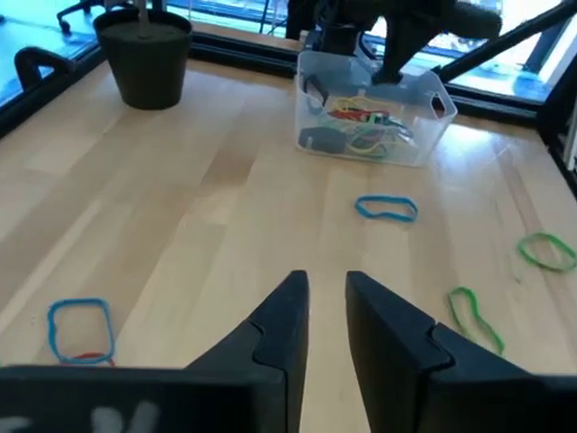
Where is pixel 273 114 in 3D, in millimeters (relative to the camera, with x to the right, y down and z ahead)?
(-22, -148, 571)

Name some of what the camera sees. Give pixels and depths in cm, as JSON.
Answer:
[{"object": "bin", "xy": [374, 114], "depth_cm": 51.6}]

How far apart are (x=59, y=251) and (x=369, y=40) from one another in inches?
22.28

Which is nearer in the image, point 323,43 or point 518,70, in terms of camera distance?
point 323,43

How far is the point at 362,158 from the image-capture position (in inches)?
20.22

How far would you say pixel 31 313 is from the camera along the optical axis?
30.0 centimetres

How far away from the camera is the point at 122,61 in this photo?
0.476 meters

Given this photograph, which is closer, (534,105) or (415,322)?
(415,322)

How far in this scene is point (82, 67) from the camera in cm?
57.0

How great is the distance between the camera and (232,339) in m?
0.066

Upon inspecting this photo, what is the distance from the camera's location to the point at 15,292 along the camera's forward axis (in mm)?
309

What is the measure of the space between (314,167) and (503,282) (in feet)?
0.802

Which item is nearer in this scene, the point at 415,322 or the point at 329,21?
the point at 415,322

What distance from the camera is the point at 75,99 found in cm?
52.6

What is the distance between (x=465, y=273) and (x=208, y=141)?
339mm

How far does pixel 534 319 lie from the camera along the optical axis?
1.218 ft

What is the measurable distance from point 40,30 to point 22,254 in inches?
122.85

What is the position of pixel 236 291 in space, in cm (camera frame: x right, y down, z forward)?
(-4.7, 6.7, 34.4)
